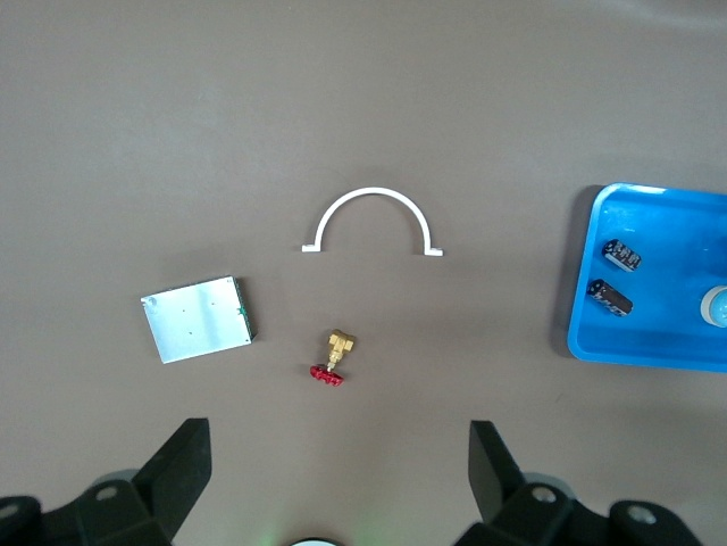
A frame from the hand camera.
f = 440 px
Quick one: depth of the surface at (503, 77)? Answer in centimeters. approximately 61.0 centimeters
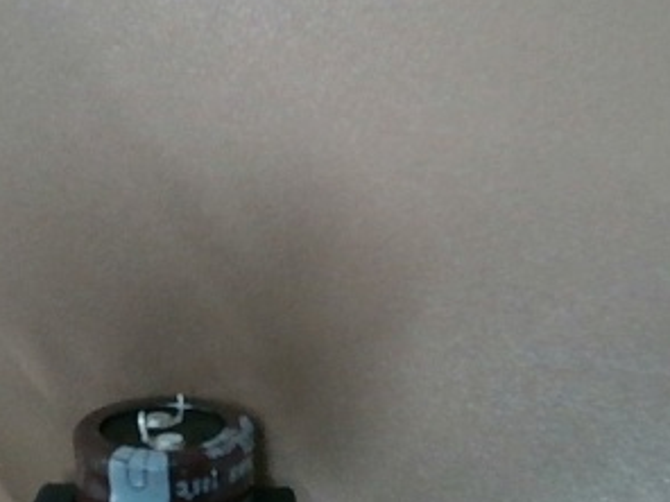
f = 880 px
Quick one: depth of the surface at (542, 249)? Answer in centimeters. approximately 15.6 centimeters
